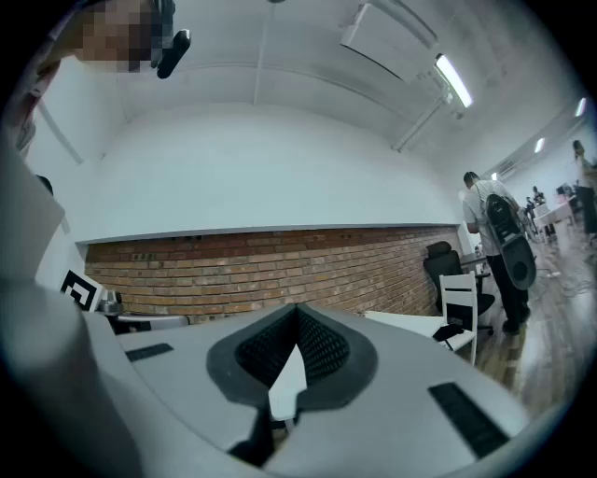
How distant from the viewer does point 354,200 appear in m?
1.117

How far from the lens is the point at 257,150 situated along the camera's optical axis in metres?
1.017

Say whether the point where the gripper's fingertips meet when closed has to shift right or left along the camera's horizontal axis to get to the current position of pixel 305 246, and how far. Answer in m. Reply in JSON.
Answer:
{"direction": "right", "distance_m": 0.046}

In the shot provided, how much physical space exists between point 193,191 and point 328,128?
162.6 centimetres

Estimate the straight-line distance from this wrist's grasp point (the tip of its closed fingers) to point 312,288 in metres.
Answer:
0.867

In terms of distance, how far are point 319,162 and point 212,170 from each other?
2.863 ft

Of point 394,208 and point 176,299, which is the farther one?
point 394,208

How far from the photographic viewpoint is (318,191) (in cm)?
103.5

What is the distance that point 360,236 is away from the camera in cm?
118.3

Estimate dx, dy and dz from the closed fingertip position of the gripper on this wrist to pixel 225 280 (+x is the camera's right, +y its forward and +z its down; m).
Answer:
(-0.454, 0.678, 0.218)

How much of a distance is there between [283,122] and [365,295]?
183.1cm

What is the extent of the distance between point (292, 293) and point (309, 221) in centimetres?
48.4

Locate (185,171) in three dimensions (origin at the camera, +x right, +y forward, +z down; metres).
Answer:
(-0.824, 0.787, -0.468)

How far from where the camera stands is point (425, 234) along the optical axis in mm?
1540

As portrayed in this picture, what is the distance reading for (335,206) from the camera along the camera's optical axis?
3.386 feet

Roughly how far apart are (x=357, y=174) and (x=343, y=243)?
72.0cm

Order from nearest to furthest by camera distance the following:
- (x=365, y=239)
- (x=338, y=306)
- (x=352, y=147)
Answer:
(x=338, y=306)
(x=365, y=239)
(x=352, y=147)

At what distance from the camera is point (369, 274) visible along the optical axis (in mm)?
1076

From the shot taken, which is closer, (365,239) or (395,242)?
(365,239)

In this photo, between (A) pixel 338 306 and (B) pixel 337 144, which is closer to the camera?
(A) pixel 338 306

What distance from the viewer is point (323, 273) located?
977 mm

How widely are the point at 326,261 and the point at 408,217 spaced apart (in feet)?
3.560

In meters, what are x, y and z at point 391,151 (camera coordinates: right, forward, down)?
(1.426, 1.776, -1.328)

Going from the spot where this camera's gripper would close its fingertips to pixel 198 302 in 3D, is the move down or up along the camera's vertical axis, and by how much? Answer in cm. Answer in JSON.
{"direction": "down", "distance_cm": 34.1}

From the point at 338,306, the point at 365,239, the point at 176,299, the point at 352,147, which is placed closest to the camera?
the point at 176,299

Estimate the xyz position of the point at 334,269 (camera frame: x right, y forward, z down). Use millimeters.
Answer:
(254, 1011, 244)

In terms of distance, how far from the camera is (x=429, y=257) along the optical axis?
4.315 ft
